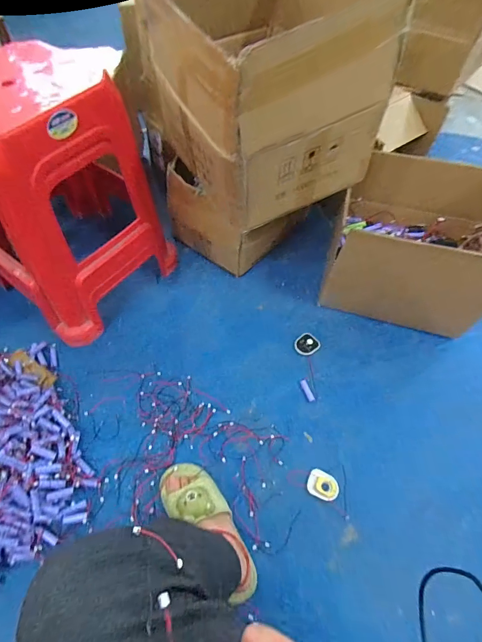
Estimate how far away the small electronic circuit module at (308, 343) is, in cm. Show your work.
Edges: (298, 354), (315, 337)
Physical span ~ 6.0 cm
Span in pixels = sqrt((315 - 298)**2 + (354 - 337)**2) = 24 px
Focal length ~ 360 px
Distance = focal length * physical span / span in pixels = 360 * 6.0 / 24 = 90.0 cm
